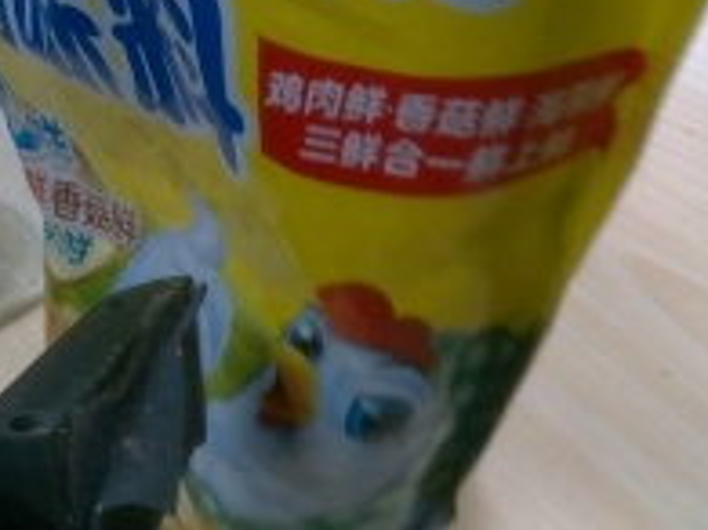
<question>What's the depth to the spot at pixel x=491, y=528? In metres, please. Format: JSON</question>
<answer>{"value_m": 0.169}</answer>
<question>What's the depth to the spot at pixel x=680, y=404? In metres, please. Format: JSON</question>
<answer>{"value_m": 0.190}</answer>
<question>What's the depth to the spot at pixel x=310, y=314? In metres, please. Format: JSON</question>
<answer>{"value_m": 0.101}</answer>
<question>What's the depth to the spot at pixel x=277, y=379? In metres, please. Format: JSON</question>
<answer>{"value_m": 0.099}</answer>
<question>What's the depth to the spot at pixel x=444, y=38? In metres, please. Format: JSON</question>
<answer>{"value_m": 0.075}</answer>
